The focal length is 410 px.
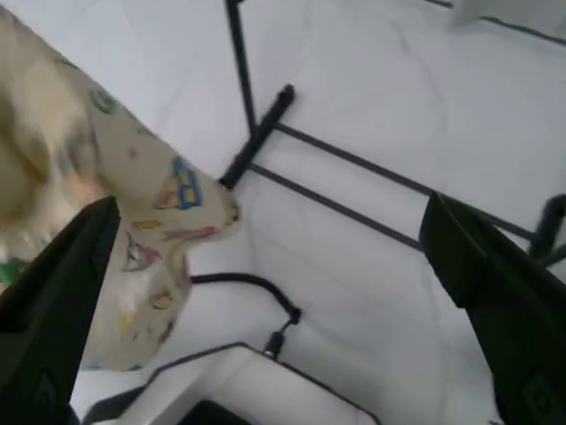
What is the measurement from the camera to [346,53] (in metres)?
1.200

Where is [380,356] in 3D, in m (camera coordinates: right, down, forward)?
(0.203, 0.306, 0.885)

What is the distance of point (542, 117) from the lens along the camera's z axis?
1.086m

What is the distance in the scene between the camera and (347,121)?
3.658ft

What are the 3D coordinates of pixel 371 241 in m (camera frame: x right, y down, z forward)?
(0.203, 0.069, 0.984)

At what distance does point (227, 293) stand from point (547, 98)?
945 millimetres

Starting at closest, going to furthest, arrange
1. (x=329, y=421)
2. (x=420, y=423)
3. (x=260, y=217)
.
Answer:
(x=329, y=421), (x=420, y=423), (x=260, y=217)

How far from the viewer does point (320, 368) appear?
0.881m

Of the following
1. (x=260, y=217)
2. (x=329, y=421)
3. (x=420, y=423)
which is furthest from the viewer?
(x=260, y=217)

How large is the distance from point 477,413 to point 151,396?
0.632 meters

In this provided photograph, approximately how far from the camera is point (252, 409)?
2.052 feet

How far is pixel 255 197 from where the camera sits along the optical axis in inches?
41.08

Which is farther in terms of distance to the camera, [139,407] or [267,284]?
[267,284]

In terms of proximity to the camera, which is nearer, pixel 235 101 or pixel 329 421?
pixel 329 421

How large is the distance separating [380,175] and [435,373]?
0.466m

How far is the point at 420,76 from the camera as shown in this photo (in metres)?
1.155

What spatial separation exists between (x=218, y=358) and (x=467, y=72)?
3.242 ft

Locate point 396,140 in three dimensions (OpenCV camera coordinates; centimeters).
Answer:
(28.6, -18.4, 108.5)

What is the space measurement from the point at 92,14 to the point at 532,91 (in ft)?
4.399

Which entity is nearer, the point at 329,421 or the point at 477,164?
the point at 329,421

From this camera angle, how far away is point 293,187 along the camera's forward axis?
104.6 cm

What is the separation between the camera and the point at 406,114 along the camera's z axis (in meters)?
1.113

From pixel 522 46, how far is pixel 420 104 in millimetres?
330
